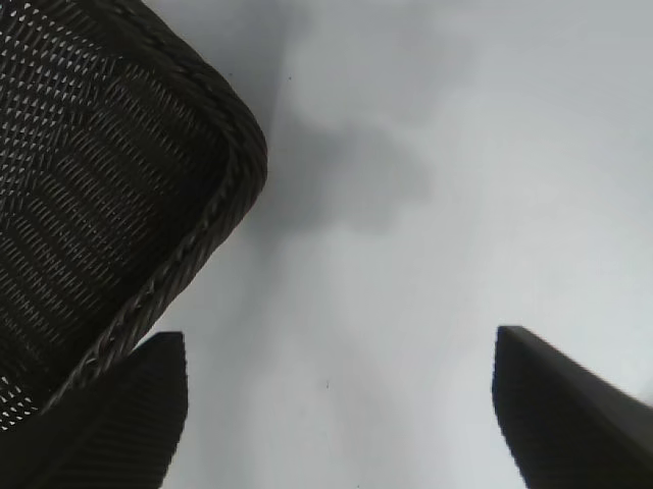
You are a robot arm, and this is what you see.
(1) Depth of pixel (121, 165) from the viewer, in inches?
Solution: 13.6
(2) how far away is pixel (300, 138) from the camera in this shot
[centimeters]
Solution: 34.1
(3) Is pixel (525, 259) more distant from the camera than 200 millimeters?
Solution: yep
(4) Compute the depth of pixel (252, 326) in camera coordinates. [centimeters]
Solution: 33.8
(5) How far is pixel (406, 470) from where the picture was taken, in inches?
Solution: 12.3
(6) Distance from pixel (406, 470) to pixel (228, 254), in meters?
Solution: 0.173
